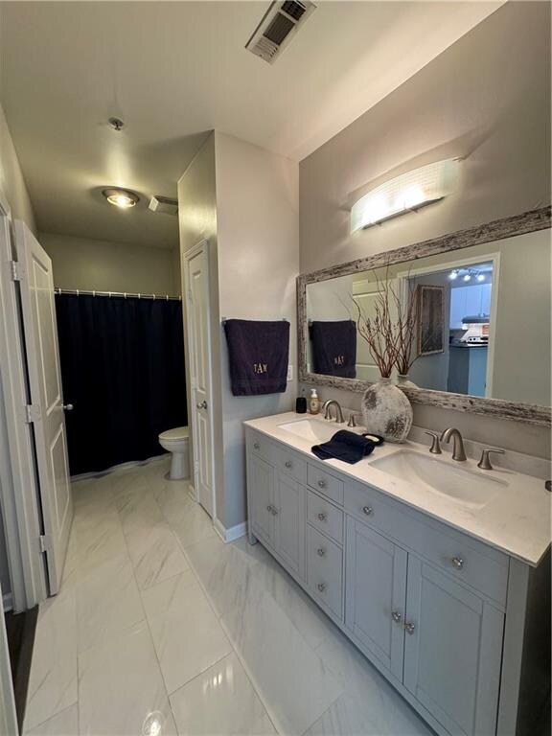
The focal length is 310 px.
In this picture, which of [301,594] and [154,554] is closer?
[301,594]

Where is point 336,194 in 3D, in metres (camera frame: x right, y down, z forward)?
(0.37, -1.06, 1.90)

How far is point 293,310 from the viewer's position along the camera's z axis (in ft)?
7.30

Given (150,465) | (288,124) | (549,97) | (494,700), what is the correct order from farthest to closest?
(150,465) > (288,124) > (549,97) > (494,700)

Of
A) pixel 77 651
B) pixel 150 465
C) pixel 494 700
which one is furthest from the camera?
pixel 150 465

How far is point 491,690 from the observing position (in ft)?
2.86

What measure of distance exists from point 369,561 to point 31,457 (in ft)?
5.47

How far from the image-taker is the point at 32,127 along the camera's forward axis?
1.75m

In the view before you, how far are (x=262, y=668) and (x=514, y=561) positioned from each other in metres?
1.13

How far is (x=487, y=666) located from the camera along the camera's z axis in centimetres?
87

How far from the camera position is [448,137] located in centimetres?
136

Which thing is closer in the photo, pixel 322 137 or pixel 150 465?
pixel 322 137

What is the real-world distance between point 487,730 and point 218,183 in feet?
8.31

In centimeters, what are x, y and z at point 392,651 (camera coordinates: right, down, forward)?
(43, 105, 115)

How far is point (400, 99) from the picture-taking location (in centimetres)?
154

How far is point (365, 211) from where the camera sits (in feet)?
5.53

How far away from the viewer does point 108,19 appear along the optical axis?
1.18m

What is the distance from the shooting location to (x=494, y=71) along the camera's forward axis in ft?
3.96

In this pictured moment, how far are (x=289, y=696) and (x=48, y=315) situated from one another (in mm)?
2362

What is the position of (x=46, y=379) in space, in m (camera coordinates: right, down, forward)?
(-1.29, 0.06, 1.75)

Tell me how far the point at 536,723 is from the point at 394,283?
173cm

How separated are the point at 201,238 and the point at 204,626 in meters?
2.20

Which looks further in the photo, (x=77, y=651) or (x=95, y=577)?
(x=95, y=577)
